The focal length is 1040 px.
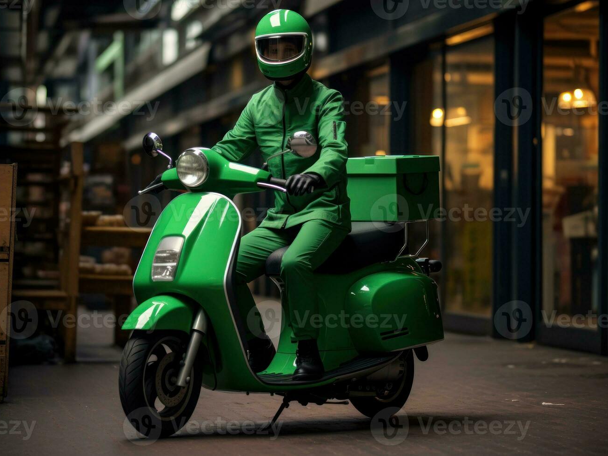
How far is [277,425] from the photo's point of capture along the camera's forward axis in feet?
18.9

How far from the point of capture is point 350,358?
5.69 metres

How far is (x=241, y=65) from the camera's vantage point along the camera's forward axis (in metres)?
19.2

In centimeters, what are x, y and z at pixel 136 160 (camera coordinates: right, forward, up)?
(-473, 2944, 190)

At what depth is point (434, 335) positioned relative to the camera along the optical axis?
5.97 m

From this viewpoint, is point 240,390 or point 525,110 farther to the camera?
point 525,110

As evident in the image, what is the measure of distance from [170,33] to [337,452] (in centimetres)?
2200

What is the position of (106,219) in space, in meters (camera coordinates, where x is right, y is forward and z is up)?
(-1.89, 9.95, 0.08)

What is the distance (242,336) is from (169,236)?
24.4 inches

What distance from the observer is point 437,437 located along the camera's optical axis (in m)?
5.37

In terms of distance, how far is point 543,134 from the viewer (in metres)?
10.4

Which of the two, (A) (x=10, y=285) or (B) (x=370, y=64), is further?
(B) (x=370, y=64)

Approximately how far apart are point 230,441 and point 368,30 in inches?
370

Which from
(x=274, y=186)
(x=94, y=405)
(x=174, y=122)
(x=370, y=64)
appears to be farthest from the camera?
(x=174, y=122)

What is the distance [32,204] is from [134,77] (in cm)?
1939

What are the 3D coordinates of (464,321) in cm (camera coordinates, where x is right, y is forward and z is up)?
(180, 1170, -105)

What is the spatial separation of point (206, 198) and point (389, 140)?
323 inches

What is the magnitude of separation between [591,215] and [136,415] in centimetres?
599

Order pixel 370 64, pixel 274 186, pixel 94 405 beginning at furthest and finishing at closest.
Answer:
pixel 370 64 > pixel 94 405 > pixel 274 186

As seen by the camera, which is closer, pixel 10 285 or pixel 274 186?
pixel 274 186

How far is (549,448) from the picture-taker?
5.01 m

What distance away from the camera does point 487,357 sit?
9.41m

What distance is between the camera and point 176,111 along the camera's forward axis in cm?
2447
